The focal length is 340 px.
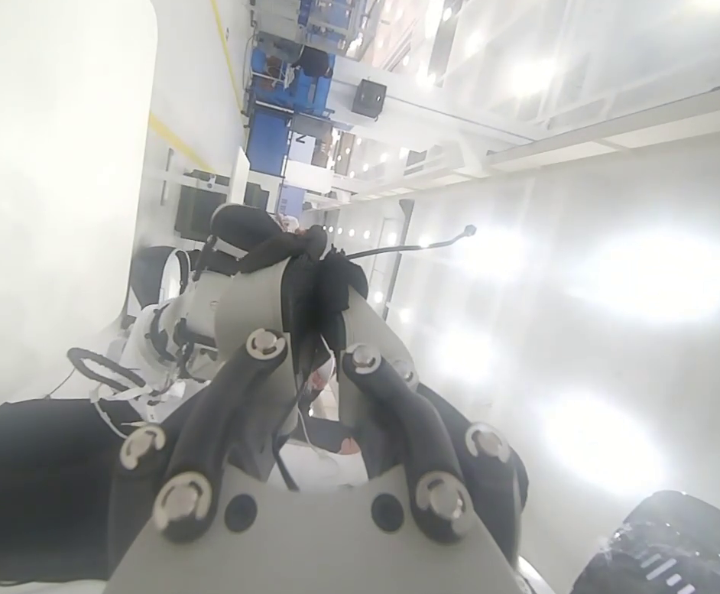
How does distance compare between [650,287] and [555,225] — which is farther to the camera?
[555,225]

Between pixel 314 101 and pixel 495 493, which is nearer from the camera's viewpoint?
pixel 495 493

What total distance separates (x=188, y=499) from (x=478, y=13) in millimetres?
7369

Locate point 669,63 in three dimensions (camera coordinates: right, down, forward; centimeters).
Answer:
(307.6, -237.3, 360.9)

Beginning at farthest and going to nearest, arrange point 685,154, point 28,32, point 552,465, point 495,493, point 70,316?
point 552,465, point 685,154, point 70,316, point 28,32, point 495,493

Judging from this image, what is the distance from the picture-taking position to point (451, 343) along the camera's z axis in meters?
6.114

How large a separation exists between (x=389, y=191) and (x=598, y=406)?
16.075 feet

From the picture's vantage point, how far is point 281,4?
4156mm

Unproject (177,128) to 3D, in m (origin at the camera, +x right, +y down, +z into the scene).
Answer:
(-1.533, -1.420, 2.587)

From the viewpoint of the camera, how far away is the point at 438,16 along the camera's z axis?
5408 mm

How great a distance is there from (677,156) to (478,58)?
10.667 ft

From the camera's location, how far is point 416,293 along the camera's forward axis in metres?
6.759

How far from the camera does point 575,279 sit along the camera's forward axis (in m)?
4.545

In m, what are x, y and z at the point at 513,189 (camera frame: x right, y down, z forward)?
(2.287, -1.676, 5.364)

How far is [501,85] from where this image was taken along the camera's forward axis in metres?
5.381

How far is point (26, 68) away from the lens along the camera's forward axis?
29.4 centimetres

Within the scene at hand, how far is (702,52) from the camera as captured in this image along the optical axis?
340.3 centimetres

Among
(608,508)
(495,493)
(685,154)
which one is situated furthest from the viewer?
(608,508)

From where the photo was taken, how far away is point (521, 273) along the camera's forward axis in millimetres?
5153

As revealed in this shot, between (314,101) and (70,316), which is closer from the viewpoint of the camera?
(70,316)

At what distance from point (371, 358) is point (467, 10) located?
296.83 inches

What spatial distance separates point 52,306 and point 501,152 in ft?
20.297

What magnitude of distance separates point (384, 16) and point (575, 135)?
381.6cm
